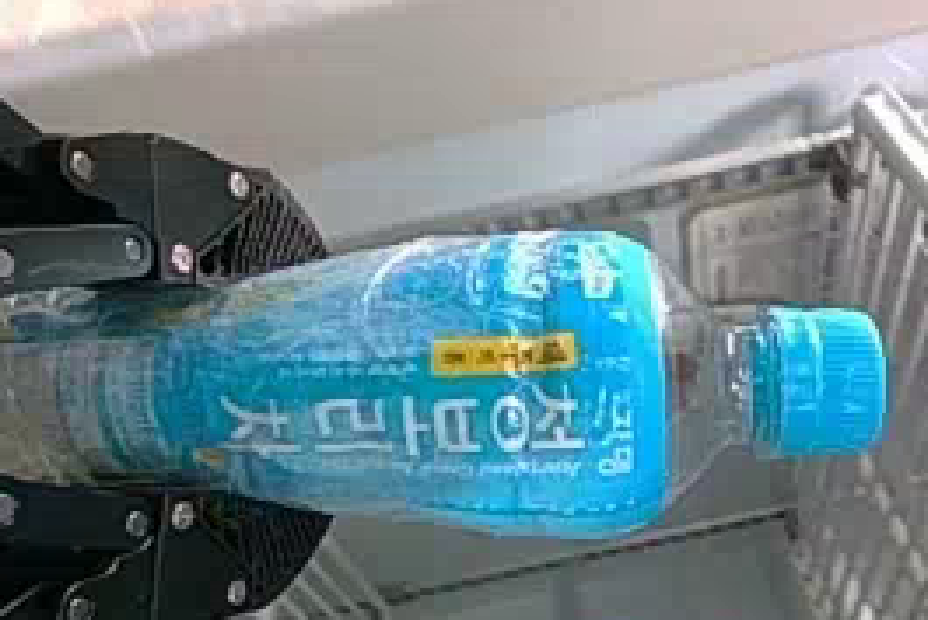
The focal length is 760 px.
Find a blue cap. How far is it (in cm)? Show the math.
Pixel: (821, 355)
Edge pixels: (754, 381), (884, 381)
Span in the image = 884 - 754 = 130 px
True span ≈ 2.0 cm
Depth = focal length · true span / span in the image = 760 · 2.0 / 130 = 11.7 cm
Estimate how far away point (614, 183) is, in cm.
29.2
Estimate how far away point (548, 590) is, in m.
0.515
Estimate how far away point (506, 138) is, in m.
0.273
